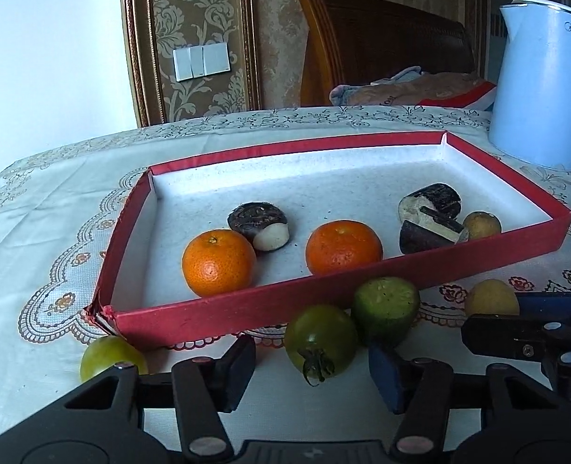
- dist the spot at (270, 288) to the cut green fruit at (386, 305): 5.4 cm.
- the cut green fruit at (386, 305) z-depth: 15.4 cm.
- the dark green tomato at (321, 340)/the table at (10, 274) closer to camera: The dark green tomato.
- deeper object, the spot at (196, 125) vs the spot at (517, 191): The spot at (196, 125).
